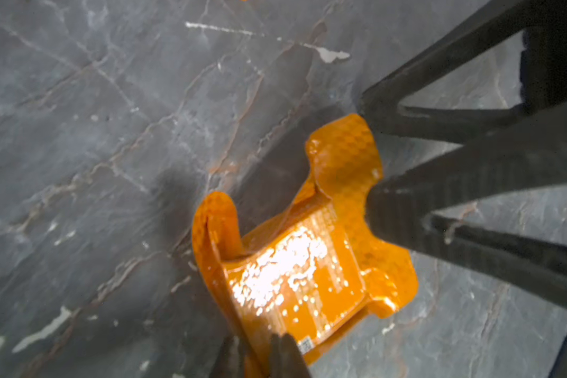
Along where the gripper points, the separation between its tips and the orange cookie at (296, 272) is 1.3 centimetres.
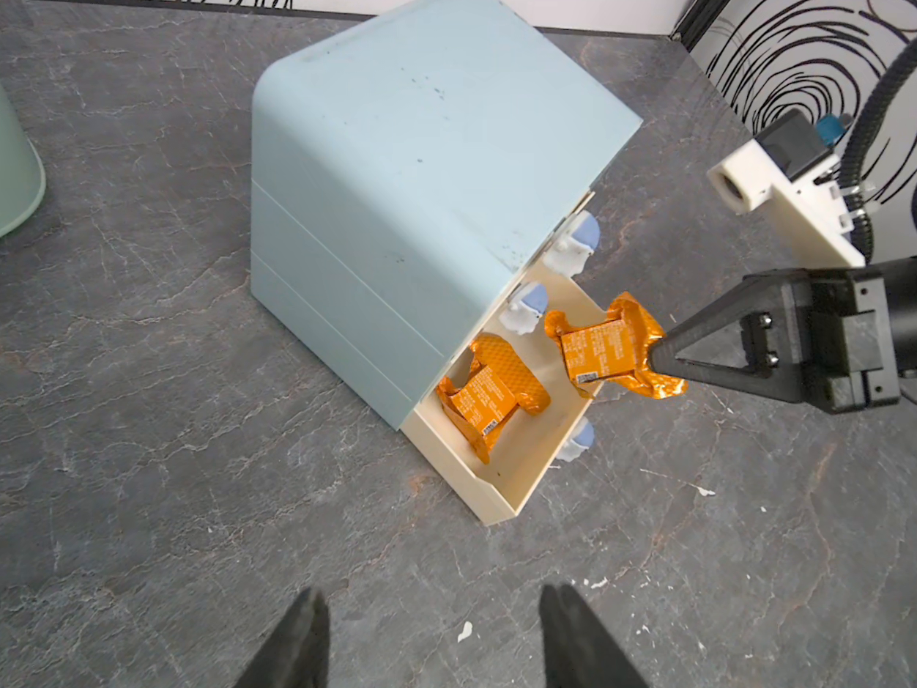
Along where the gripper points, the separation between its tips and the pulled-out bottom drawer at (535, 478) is 15.6 centimetres.
